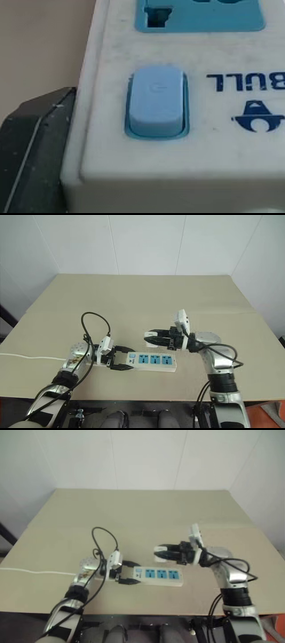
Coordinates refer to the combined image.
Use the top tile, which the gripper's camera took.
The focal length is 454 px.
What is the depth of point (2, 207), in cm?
6.3
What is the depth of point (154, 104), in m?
0.091
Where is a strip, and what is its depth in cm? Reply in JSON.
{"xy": [203, 80], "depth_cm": 10.1}
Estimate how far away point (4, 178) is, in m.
0.068
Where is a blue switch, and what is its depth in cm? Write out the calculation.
Pixel: (156, 100)
Opposite edges: (127, 102), (187, 102)
Apparent span = 187 - 127 = 60 px
Physical span ≈ 1.2 cm
Distance from the camera = focal length * physical span / apparent span = 454 * 1.2 / 60 = 9.1 cm
